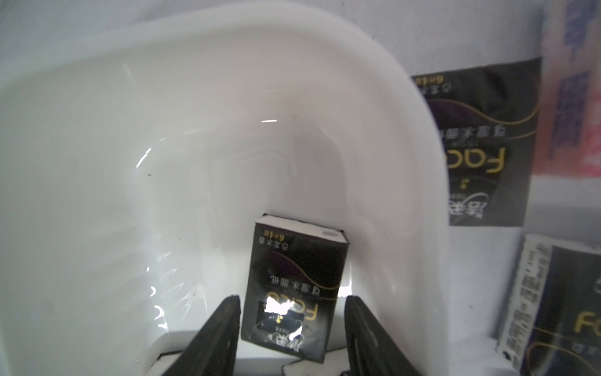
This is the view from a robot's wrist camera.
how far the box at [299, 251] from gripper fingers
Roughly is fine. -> 2 cm
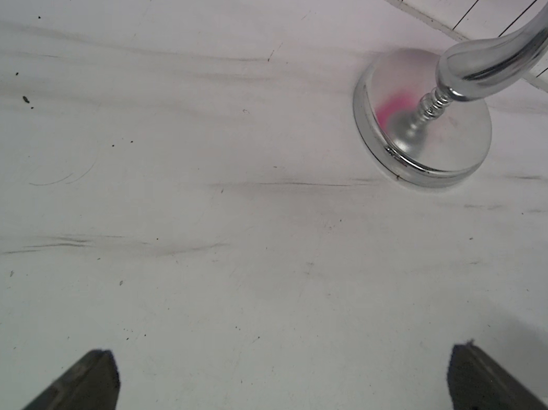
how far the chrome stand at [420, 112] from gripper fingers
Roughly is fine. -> 31 cm
